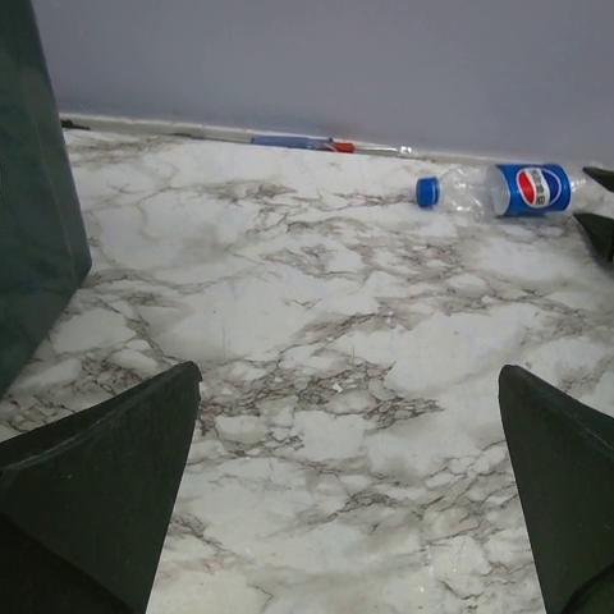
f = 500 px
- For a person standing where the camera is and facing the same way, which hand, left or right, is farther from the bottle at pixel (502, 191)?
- Left
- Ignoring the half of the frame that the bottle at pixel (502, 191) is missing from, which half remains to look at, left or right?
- Right
